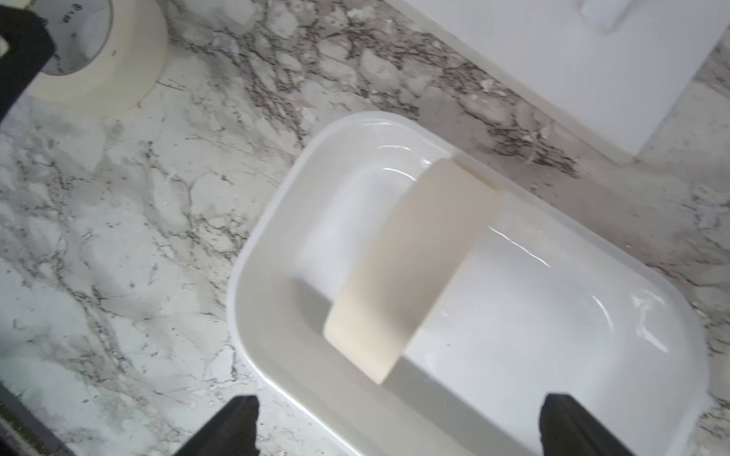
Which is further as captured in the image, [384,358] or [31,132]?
[31,132]

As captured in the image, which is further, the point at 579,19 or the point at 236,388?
the point at 236,388

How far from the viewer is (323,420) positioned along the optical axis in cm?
20.2

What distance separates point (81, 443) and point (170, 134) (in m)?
0.237

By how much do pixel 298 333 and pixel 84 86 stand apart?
0.230m

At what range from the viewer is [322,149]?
22.0cm

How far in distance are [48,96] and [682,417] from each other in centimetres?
44.0

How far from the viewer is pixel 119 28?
0.275 m

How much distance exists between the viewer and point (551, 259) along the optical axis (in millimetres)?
236

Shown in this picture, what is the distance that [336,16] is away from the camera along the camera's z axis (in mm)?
287

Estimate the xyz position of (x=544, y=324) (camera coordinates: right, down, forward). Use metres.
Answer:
(0.124, 0.062, 0.239)

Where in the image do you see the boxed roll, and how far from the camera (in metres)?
[404, 275], 0.147 metres

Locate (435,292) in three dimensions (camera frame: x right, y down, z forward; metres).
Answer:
(0.029, 0.024, 0.145)

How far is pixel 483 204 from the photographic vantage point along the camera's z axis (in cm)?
16.2

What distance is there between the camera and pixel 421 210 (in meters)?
0.153

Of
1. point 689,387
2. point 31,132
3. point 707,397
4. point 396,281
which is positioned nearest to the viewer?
point 396,281

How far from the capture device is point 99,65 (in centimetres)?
27.2

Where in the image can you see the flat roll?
[122,39]

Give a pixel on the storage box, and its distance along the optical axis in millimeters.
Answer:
[265, 298], 245 millimeters

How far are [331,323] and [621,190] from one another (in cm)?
21.9
